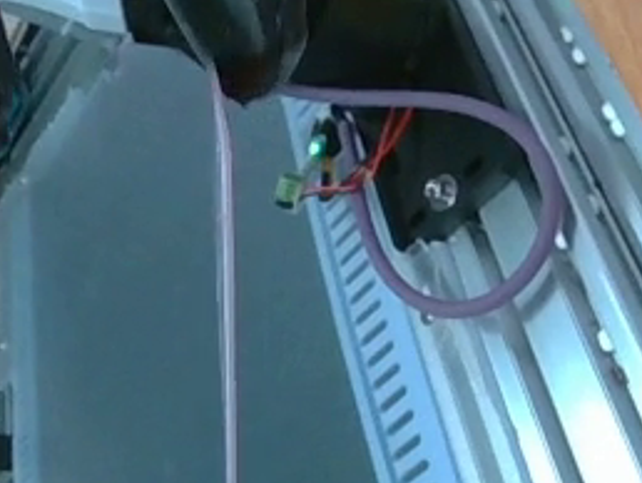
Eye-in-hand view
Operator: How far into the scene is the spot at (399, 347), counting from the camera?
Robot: 16.4 inches
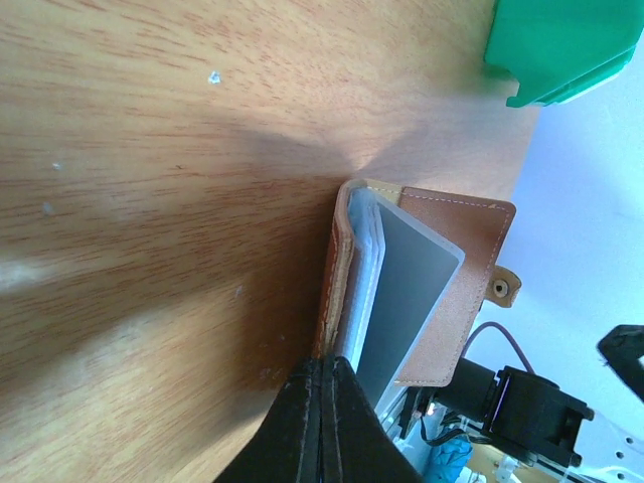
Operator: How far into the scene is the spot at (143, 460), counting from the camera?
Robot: 4.2 inches
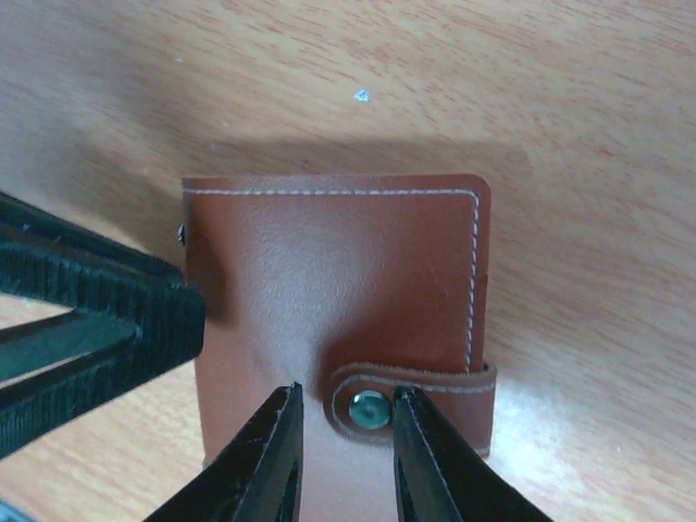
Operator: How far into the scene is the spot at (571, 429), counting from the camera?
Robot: 4.3 inches
